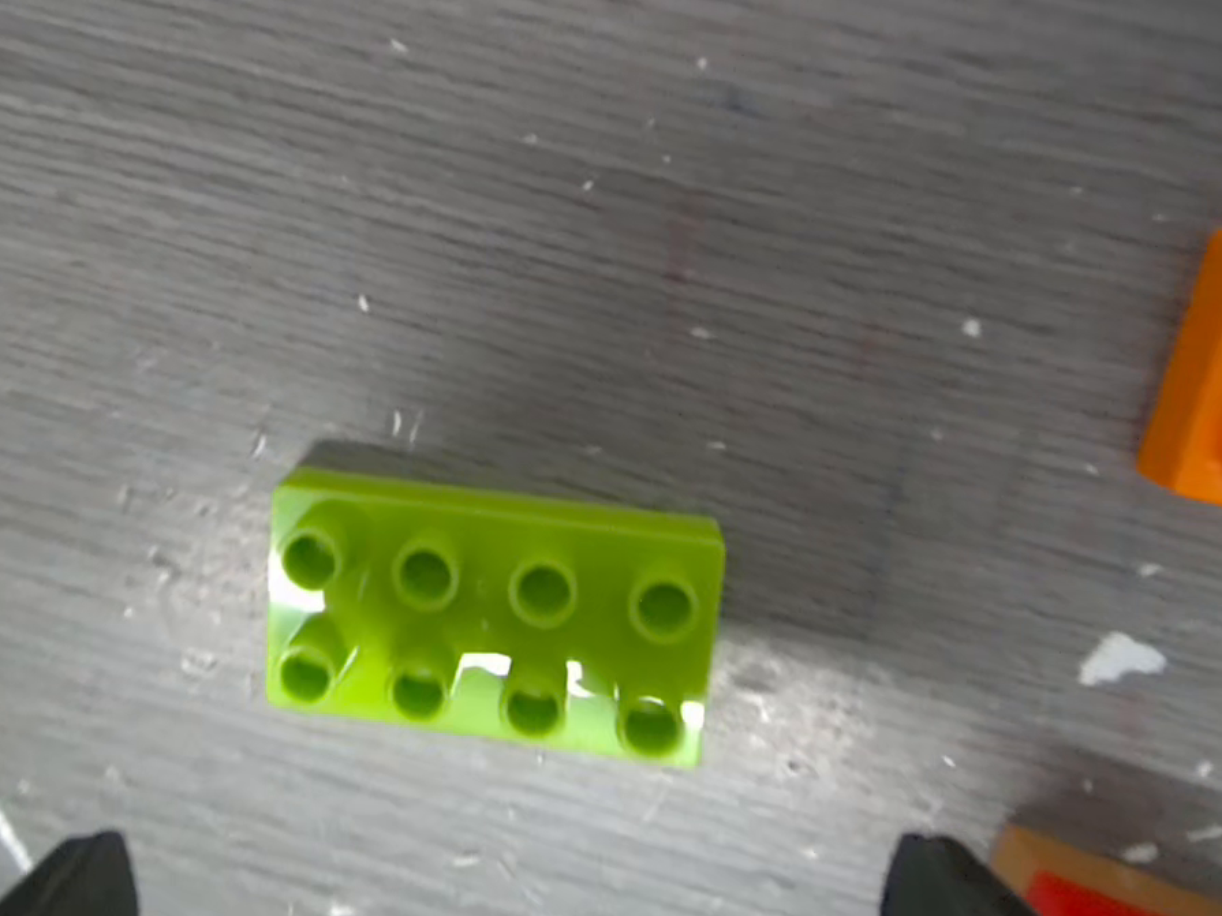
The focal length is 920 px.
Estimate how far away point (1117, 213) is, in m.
0.12
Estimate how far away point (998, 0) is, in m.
0.11
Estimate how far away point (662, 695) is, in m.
0.12
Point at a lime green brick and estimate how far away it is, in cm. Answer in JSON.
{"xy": [496, 614], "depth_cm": 11.8}
